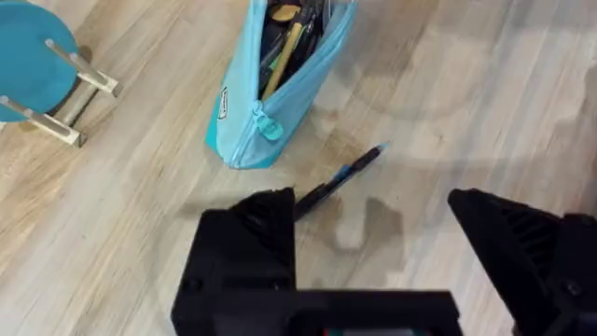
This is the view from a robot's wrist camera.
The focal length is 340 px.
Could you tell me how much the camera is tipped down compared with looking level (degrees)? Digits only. 78
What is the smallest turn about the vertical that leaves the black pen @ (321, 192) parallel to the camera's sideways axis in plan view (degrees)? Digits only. 38
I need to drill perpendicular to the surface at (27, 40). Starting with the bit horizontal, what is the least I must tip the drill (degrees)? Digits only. 9
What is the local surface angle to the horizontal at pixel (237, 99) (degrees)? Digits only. 64
